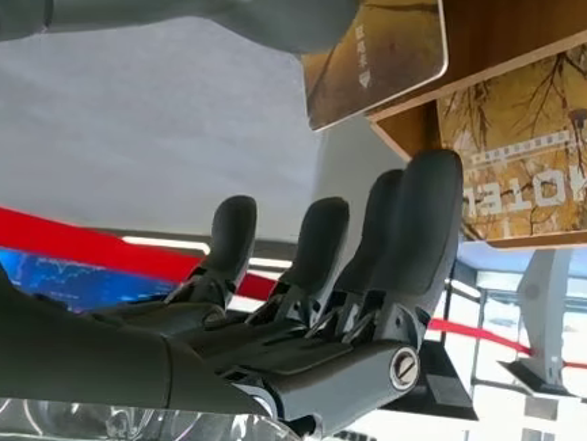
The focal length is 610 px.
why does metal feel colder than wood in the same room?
metal conducts heat away from your skin faster than wood does.
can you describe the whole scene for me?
a dark jointed robot hand fills much of the view, with a printed card near the top and another golden printed panel by some wood on the right. behind it there's a red band, a blue screen on the left and bright windows on the right. the view looks upside down, since the lettering is flipped over.
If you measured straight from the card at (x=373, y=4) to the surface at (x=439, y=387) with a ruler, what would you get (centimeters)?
116.4 cm
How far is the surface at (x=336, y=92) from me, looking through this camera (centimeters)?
15.9 cm
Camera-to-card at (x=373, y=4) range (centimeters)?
14.3 cm
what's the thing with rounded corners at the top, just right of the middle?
it's a brownish-gold card with some pale printing on it.
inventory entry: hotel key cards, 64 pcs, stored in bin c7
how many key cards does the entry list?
64 pcs
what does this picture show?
a dark grey robot hand with its fingers stretched out, near some golden-brown printed cards in a bright indoor space.
